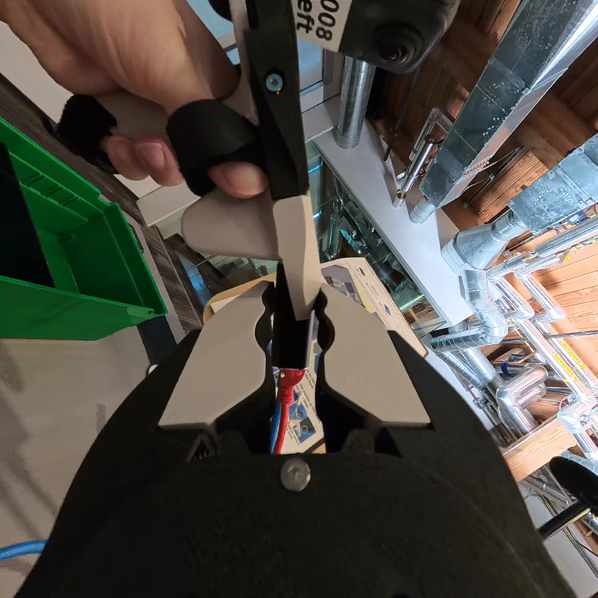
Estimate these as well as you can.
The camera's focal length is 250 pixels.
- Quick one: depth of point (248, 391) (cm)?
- It's 7.1 centimetres away.
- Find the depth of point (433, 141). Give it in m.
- The camera is 2.125 metres from point (433, 141).
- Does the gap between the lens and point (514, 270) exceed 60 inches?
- Yes
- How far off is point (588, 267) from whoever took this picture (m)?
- It's roughly 2.227 metres from the lens.
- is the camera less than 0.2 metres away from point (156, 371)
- Yes
